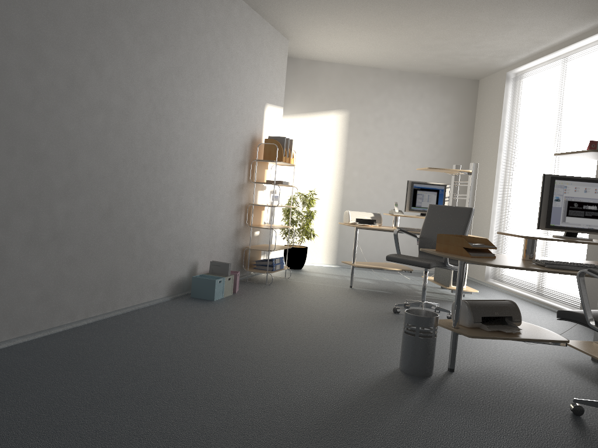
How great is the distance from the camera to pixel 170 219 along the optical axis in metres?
4.54

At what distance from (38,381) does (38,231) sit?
102cm

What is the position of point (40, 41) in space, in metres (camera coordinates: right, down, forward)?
(-1.53, -1.08, 3.07)

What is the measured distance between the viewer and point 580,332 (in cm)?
469

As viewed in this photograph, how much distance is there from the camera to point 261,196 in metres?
6.35

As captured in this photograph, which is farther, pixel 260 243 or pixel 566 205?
pixel 260 243

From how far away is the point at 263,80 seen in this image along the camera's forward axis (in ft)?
19.8

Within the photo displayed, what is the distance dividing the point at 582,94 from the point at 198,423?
534 centimetres

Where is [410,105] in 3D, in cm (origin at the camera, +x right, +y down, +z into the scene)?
(166, -177, 774)

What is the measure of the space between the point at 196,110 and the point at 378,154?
3.66 meters

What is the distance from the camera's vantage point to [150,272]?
433cm

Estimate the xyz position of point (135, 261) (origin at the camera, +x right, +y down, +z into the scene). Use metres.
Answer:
(-1.30, 0.30, 4.12)

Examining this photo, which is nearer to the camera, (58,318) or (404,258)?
(58,318)

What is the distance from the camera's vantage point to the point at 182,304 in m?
4.48

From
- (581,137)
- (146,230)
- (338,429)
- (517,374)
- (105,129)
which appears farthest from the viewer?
(581,137)

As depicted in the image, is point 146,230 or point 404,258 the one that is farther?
point 404,258

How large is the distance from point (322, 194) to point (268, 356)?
4.62 m

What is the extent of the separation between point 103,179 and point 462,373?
2.76 meters

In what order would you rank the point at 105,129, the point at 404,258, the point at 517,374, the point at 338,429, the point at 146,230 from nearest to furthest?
the point at 338,429 → the point at 517,374 → the point at 105,129 → the point at 146,230 → the point at 404,258

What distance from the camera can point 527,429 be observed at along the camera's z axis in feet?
8.16

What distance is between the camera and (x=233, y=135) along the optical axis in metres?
5.49

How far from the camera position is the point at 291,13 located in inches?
223

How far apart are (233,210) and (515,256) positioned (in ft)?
10.1
